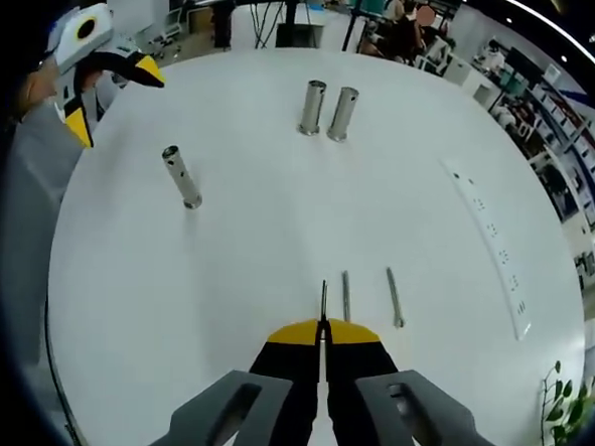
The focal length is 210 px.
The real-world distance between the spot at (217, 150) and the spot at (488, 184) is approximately 0.417 m.
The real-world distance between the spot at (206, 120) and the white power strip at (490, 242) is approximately 0.410 m.
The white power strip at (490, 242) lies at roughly 0.195 m from the camera.
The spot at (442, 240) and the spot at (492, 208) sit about 0.157 m from each other.
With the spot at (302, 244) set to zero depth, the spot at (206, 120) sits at 0.065 m.
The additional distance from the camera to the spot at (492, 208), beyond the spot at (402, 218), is 0.031 m.
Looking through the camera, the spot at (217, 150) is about 0.213 m away.
